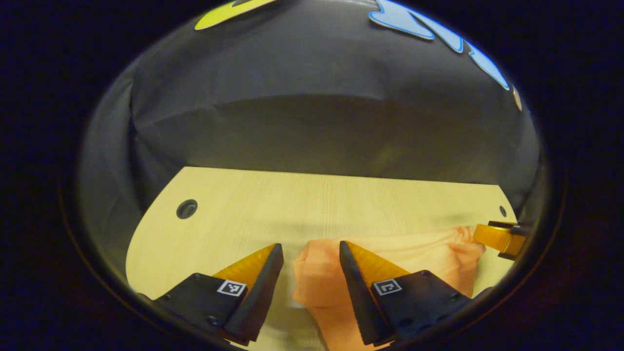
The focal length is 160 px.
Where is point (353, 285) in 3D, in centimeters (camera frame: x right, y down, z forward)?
(2.8, 8.4, 8.1)

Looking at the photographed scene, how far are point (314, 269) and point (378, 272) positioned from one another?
0.127 meters

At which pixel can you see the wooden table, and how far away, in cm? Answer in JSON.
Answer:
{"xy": [234, 214], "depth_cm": 25.2}

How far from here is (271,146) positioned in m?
0.291

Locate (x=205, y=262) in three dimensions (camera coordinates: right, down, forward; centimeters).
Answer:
(-16.7, 14.6, 16.6)

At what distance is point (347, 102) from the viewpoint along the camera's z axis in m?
0.204

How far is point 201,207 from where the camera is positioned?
0.257m

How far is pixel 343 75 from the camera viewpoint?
16.9cm

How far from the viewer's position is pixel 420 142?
0.787 ft

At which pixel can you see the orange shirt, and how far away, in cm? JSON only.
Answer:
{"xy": [429, 256], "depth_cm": 17.0}

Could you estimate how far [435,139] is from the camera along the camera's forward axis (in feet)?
0.741

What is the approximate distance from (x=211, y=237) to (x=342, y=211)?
235mm

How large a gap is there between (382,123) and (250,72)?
0.229 meters

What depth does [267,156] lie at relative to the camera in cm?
31.4

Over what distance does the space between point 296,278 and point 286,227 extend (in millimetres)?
94

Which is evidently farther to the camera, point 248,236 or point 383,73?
point 248,236

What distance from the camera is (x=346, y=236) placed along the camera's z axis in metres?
0.222

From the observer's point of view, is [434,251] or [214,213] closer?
[434,251]

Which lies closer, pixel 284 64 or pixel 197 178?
pixel 284 64
